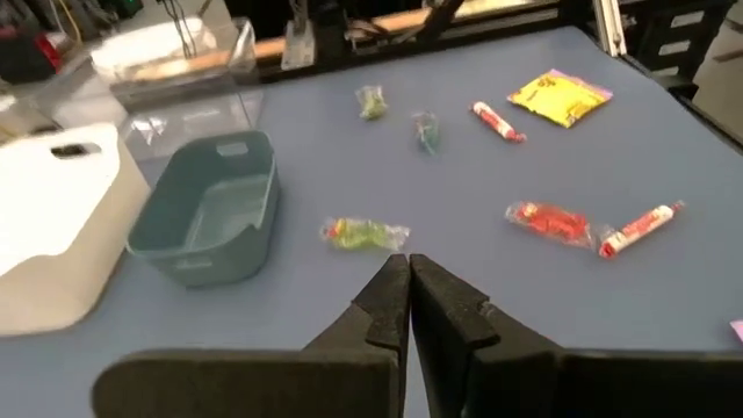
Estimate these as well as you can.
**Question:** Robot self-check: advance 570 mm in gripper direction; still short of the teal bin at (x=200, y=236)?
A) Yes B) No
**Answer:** B)

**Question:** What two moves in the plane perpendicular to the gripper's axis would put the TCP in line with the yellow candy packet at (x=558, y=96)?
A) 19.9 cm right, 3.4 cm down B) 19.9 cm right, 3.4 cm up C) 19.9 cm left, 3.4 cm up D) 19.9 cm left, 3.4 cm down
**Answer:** B)

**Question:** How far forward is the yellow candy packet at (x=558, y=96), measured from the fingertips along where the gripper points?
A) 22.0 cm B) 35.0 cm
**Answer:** B)

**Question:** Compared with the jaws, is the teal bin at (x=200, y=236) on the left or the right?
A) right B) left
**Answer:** B)

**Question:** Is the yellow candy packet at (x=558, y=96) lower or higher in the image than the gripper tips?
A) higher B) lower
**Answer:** A)

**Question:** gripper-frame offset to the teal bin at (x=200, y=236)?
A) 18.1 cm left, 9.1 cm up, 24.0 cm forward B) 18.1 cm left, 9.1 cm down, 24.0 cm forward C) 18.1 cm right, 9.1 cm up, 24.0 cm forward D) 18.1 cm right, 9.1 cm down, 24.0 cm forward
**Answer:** B)

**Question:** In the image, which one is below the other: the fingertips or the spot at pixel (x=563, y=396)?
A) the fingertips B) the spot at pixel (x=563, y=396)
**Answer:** B)

